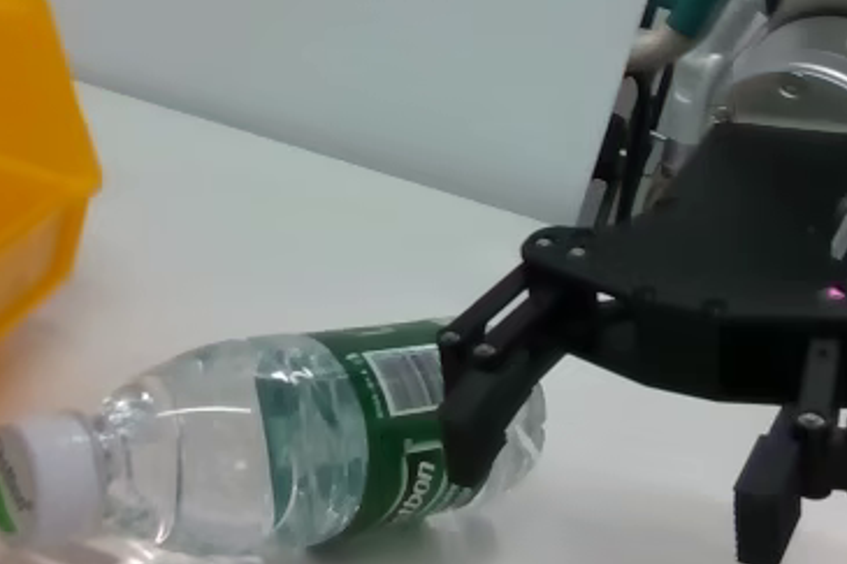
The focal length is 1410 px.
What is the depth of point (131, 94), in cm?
84.9
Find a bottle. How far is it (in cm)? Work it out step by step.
Position in the image: (261, 444)
Opposite edges: (251, 340), (277, 547)
Size in the image = √((277 − 251)² + (547 − 340)²) = 209 px
Actual size ≈ 5.7 cm
Depth = focal length × actual size / size in the image = 1410 × 5.7 / 209 = 38.5 cm
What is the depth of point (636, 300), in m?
0.346
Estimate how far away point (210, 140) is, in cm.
78.2
